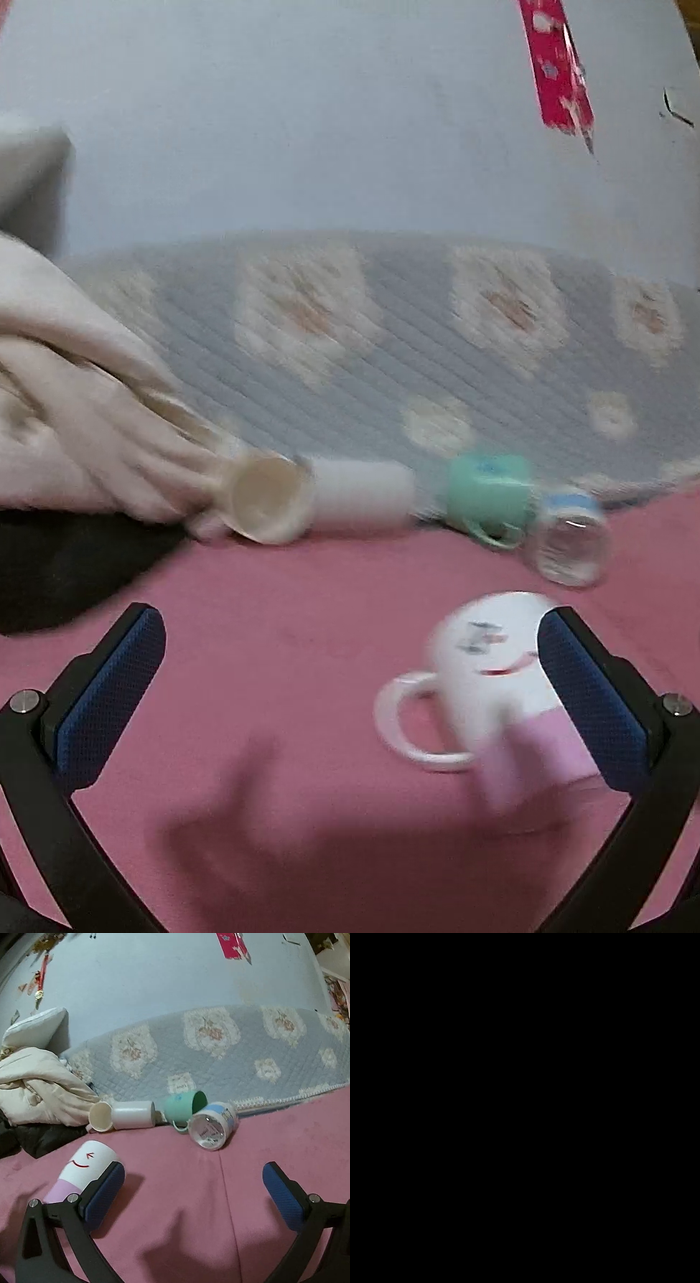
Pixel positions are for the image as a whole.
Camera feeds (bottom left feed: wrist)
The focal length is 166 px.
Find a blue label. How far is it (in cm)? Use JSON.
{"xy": [216, 1108], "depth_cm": 33.7}
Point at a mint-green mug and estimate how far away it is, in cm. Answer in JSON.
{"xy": [183, 1104], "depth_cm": 38.2}
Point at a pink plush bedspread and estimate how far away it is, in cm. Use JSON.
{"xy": [316, 1137], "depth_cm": 23.7}
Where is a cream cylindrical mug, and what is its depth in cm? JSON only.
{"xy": [100, 1117], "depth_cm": 41.8}
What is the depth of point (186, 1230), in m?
0.153
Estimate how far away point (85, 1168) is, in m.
0.149
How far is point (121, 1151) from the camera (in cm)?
31.6
